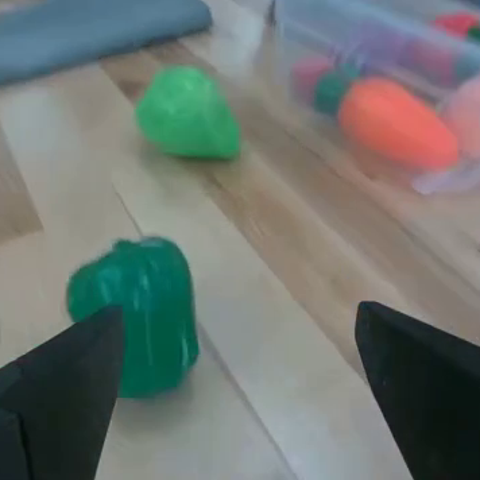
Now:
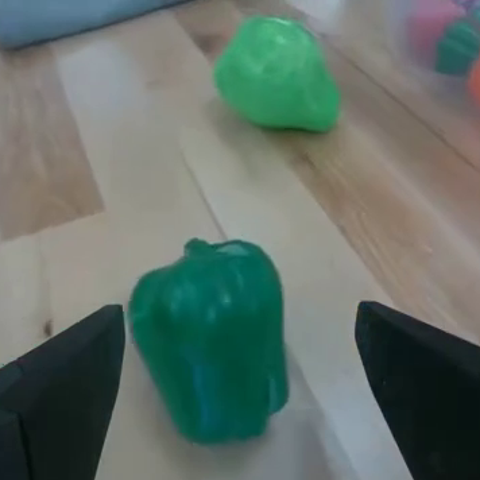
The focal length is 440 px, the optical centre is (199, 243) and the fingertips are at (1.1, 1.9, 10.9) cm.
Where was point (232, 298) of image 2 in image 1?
[149, 278]
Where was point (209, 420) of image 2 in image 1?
[135, 378]
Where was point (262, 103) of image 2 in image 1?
[176, 137]
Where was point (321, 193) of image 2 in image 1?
[228, 208]
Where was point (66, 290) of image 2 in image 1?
[9, 296]
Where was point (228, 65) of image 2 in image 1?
[147, 107]
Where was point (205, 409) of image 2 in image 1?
[131, 369]
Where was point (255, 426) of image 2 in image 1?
[173, 380]
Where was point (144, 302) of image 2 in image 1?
[80, 287]
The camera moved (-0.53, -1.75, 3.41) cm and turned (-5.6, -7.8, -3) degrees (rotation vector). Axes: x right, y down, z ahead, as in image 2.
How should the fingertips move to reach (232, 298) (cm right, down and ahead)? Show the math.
Match in image 1: (149, 278)
Lens distortion: small
Without the rotation = (149, 278) rotated by (5.6, 7.8, 3) degrees = (209, 234)
Disparity in y = 234 - 298 = -64 px
Pixels from centre = 234 - 243 = -9 px
Depth = (focal length * move down - pixels from centre * move ahead) / disparity = (440 * (-1.75) - (-9) * 3.41) / (-64) = (-770 - (-30.69)) / (-64) = -739.31 / (-64) = 11.6 cm
Right of the camera = (x - centre x) * depth / focal length = (232 - 199) * 11.6 / 440 = 0.9 cm
Down from the camera = (y - centre y) * depth / focal length = (298 - 243) * 11.6 / 440 = 1.4 cm
From the fingertips = (right, down, depth) - fingertips = (0.9, 1.4, 11.6) - (1.1, 1.9, 10.9) = (-0.2, -0.5, 0.7) cm
Between the fingers? maybe
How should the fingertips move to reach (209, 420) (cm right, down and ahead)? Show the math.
Match in image 1: (135, 378)
Lens distortion: small
Without the rotation = (135, 378) rotated by (5.6, 7.8, 3) degrees = (191, 329)
Disparity in y = 329 - 420 = -91 px
Pixels from centre = 329 - 243 = 86 px
Depth = (focal length * move down - pixels from centre * move ahead) / disparity = (440 * (-1.75) - 86 * 3.41) / (-91) = (-770 - 293.26) / (-91) = -1063.26 / (-91) = 11.7 cm
Right of the camera = (x - centre x) * depth / focal length = (209 - 199) * 11.7 / 440 = 0.3 cm
Down from the camera = (y - centre y) * depth / focal length = (420 - 243) * 11.7 / 440 = 4.7 cm
From the fingertips = (right, down, depth) - fingertips = (0.3, 4.7, 11.7) - (1.1, 1.9, 10.9) = (-0.8, 2.8, 0.8) cm
Between the fingers? no
